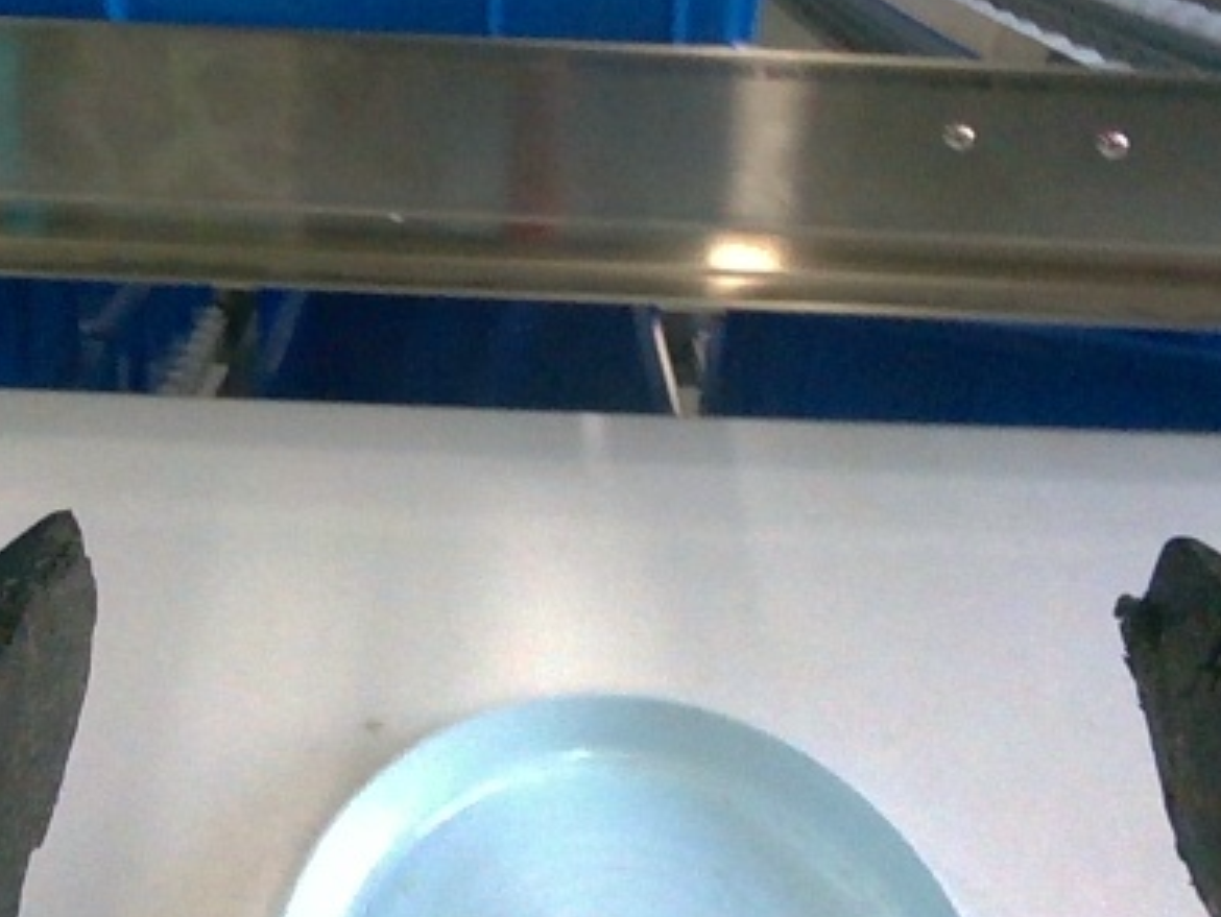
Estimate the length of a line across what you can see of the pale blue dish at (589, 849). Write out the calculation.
Actual size ≈ 16.8 cm
Opposite edges: (317, 849), (909, 849)
Size in pixels = 909 − 317 = 592 px
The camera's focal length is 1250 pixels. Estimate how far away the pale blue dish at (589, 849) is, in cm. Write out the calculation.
Depth = focal length × actual size / size in pixels = 1250 × 16.8 / 592 = 35.5 cm
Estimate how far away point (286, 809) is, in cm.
37.8
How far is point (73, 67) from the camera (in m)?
0.443
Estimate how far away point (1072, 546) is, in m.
0.504
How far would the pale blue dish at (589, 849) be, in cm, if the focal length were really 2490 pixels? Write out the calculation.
Depth = focal length × actual size / size in pixels = 2490 × 16.8 / 592 = 70.7 cm
